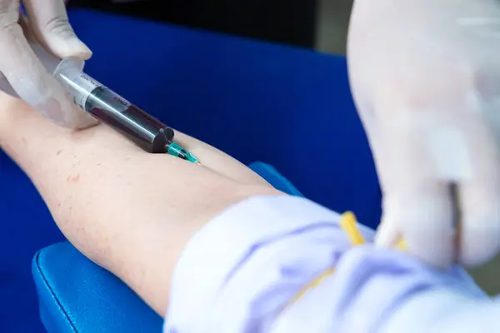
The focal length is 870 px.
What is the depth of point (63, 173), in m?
0.462
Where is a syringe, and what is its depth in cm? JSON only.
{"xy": [118, 111], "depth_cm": 48.1}
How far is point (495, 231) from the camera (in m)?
0.310
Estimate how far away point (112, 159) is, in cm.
45.2
